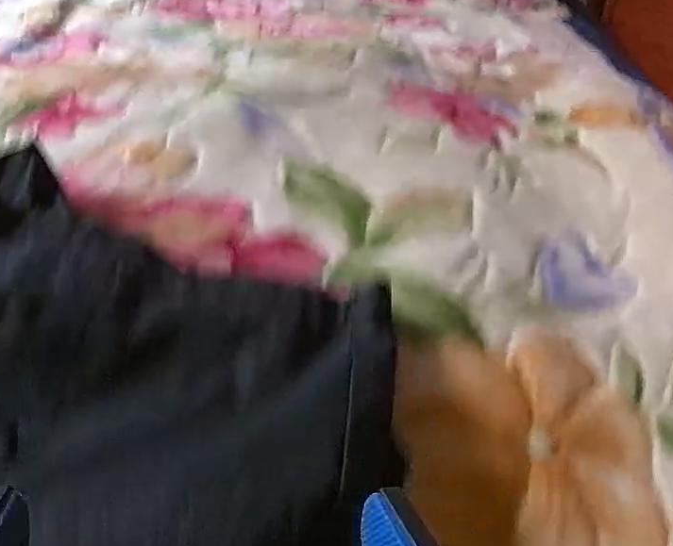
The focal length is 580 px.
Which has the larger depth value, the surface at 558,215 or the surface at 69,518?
The surface at 558,215.

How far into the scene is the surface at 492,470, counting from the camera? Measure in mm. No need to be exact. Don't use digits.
Two hundred fifty millimetres.

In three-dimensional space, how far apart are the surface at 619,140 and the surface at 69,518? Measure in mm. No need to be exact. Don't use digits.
Six hundred one millimetres.

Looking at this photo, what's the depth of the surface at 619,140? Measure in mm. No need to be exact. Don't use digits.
Five hundred sixty-three millimetres.

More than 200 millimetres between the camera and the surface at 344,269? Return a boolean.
True

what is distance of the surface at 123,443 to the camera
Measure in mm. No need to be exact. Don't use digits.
One hundred ninety-three millimetres.

